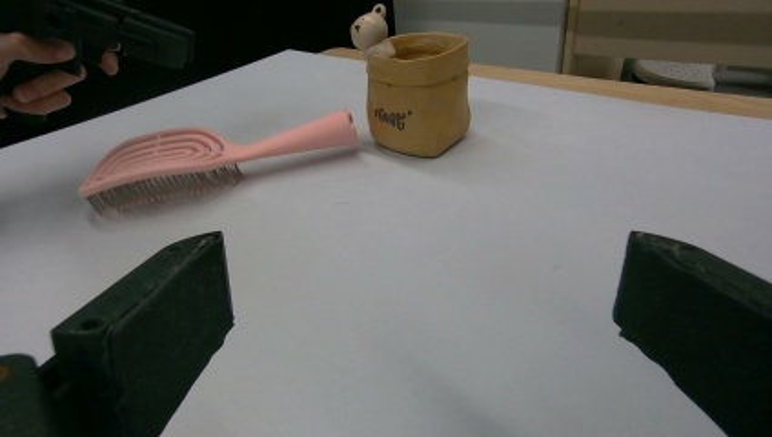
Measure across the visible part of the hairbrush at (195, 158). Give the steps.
True span ≈ 21.0 cm
Edges: (78, 188), (352, 120)
Span in the image = √((352 − 78)² + (188 − 120)²) = 282 px
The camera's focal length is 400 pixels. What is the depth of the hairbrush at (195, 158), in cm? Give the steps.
Distance = focal length × true span ÷ span in the image = 400 × 21.0 ÷ 282 = 29.8 cm
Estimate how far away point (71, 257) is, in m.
0.27
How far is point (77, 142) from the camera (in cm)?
45.6
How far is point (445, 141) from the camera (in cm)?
30.5
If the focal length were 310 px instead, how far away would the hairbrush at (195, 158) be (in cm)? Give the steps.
Distance = focal length × true span ÷ span in the image = 310 × 21.0 ÷ 282 = 23.1 cm
